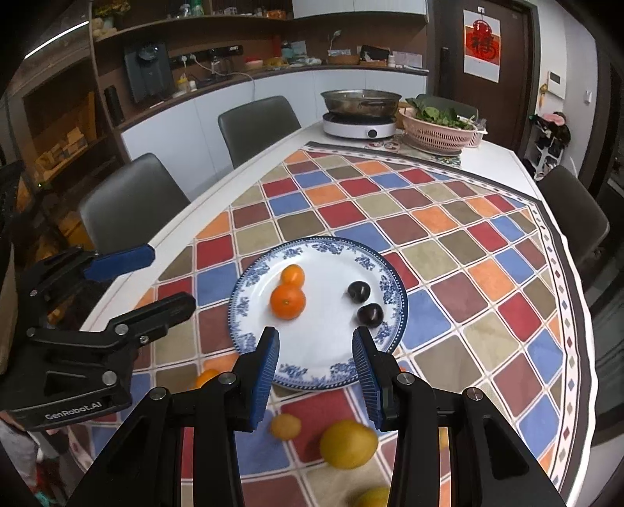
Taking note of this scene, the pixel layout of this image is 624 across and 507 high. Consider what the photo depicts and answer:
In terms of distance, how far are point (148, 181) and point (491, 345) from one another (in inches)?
39.16

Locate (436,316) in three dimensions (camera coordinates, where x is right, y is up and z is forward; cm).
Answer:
(15.0, -5.9, 26.8)

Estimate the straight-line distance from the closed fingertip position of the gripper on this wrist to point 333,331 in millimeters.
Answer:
143

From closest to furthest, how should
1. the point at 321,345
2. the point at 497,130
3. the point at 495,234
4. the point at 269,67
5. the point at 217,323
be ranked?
the point at 321,345 < the point at 217,323 < the point at 495,234 < the point at 269,67 < the point at 497,130

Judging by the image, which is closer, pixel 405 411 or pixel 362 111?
pixel 405 411

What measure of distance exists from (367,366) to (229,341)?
8.83 inches

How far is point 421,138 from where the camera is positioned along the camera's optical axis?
0.557 metres

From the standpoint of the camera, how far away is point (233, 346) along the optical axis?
0.265 metres

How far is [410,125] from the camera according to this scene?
21.75 inches

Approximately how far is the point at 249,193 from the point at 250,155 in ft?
1.306

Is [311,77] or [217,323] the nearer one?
[217,323]

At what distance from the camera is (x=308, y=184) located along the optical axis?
1.623ft

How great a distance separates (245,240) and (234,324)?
166 mm

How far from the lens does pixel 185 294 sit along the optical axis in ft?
0.394

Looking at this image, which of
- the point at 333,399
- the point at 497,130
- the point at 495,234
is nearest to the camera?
the point at 333,399

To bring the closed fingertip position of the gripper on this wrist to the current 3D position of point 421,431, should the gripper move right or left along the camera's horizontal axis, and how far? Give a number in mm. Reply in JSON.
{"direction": "right", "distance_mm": 29}

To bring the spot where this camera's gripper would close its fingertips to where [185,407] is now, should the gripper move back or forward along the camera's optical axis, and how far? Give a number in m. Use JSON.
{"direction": "back", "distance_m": 0.065}

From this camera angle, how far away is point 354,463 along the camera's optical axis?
0.480 ft

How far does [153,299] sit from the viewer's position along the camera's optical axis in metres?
0.320

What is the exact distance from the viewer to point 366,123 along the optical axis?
0.611 m

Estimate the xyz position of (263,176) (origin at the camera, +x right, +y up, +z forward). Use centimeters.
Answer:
(-12.6, 22.3, 54.2)

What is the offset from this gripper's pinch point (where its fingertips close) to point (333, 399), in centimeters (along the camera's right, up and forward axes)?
(1.7, -9.6, 8.8)

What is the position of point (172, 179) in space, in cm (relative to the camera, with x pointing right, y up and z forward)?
(-52.2, 32.4, 72.3)

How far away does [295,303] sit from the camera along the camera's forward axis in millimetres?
263

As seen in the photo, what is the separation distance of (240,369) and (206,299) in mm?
259

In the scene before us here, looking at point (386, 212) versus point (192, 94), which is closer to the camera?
point (386, 212)

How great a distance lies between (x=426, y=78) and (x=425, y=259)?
5.576 ft
